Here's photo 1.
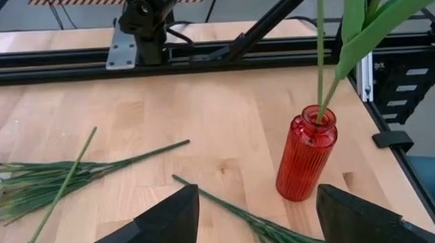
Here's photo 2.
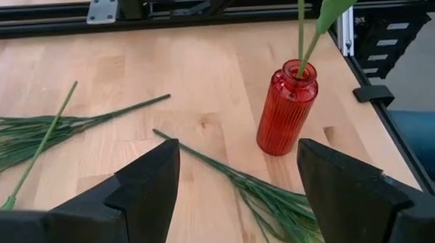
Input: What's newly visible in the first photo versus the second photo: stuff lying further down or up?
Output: Up.
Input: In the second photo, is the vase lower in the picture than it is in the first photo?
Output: No.
